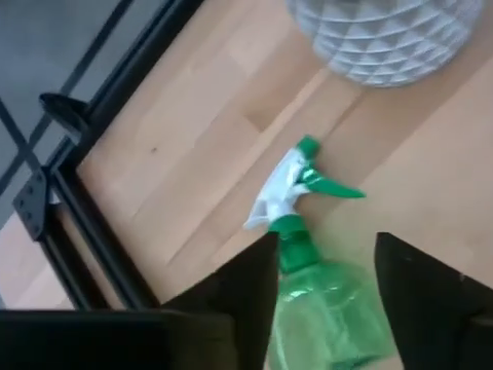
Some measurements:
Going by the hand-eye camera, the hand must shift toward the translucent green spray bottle down.
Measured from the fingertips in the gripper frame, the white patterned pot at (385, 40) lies 3.8 cm right, 6.9 cm up and 10.0 cm forward.
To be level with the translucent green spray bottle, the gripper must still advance 10.2 cm.
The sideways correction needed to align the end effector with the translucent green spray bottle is 1.5 cm right.
